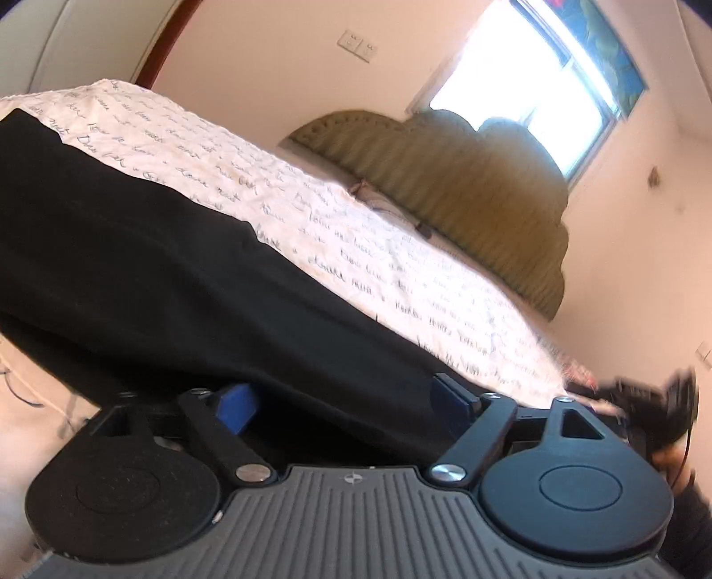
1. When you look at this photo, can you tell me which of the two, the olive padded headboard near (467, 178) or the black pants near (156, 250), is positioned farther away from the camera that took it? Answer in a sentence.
That would be the olive padded headboard.
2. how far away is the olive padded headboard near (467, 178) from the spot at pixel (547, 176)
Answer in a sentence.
They're about 22 inches apart.
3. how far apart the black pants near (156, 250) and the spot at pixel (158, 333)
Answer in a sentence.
It's about 3 inches.
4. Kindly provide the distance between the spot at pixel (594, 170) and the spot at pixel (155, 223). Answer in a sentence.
The distance is about 97 inches.
